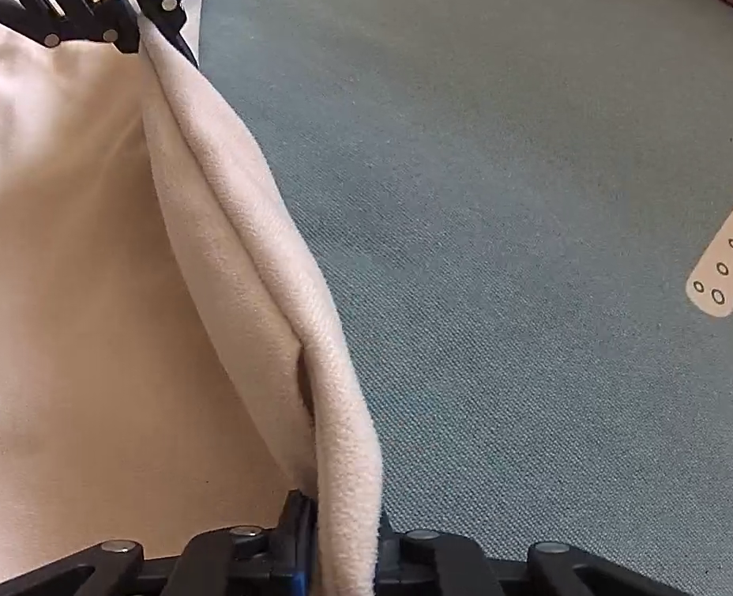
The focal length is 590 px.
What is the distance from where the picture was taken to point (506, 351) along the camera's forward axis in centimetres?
21.0

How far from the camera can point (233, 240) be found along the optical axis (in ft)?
0.47

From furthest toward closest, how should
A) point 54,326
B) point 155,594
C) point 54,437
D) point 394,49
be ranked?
point 394,49 → point 54,326 → point 54,437 → point 155,594

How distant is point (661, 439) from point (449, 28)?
25.9 centimetres

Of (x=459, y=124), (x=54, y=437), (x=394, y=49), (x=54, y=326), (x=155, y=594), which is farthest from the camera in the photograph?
(x=394, y=49)

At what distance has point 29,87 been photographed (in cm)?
27.7

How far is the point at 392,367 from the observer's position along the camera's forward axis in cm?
20.3

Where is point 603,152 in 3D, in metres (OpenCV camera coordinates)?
(0.120, -0.076, 0.278)

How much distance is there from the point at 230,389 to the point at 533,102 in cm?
21.7

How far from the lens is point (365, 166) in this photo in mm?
255

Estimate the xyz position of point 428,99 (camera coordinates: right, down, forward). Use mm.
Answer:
(32, -100, 286)

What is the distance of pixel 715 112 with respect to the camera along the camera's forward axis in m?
0.32

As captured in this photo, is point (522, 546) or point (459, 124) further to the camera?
point (459, 124)

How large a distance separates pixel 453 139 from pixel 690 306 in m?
0.13

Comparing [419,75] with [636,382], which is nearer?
[636,382]

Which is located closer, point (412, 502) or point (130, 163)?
point (412, 502)

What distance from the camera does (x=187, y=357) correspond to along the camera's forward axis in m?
0.20

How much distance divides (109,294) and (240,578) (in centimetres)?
15.0

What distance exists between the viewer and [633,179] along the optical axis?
269mm

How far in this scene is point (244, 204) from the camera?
14.5cm

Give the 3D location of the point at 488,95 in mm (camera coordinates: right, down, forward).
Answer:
(64, -107, 293)

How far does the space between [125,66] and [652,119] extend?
293 millimetres

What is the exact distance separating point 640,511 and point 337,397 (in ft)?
0.43
